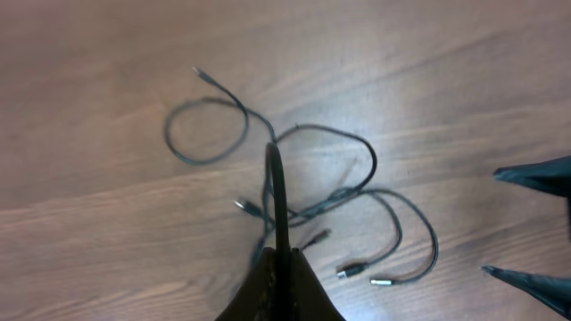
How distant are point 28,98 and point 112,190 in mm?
216

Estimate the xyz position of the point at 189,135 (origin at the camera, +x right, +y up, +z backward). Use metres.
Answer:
(-0.154, 0.039, -0.460)

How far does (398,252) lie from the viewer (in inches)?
16.98

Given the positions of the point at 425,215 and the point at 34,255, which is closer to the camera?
the point at 425,215

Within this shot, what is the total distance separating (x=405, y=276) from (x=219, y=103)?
388 mm

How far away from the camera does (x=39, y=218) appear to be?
471 mm

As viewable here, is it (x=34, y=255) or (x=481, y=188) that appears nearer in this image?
(x=481, y=188)

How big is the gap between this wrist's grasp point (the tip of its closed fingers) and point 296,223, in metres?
0.354

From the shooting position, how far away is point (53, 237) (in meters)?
0.468

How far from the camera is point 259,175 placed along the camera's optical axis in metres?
0.449

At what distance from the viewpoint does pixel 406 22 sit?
445 millimetres

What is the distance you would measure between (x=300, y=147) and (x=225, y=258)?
20.6 centimetres

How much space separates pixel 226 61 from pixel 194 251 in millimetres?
302

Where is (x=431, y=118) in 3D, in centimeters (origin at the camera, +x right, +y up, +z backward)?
(21.9, 6.5, -43.6)

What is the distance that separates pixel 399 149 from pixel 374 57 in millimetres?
146

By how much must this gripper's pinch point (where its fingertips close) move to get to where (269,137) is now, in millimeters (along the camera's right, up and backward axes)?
(-25, 69, -356)

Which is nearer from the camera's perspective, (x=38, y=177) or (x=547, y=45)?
(x=547, y=45)

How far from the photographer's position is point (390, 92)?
0.442 metres

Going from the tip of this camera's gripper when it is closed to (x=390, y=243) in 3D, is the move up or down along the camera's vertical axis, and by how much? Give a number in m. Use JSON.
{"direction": "down", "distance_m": 0.091}

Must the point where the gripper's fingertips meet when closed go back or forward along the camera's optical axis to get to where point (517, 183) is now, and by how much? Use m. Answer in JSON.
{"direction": "forward", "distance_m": 0.205}

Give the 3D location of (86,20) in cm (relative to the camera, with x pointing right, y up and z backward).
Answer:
(-33.6, 23.5, -48.1)

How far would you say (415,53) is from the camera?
442 millimetres

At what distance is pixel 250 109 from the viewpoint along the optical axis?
45.5 cm

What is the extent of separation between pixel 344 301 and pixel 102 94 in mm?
507

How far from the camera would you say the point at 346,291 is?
43.4 centimetres
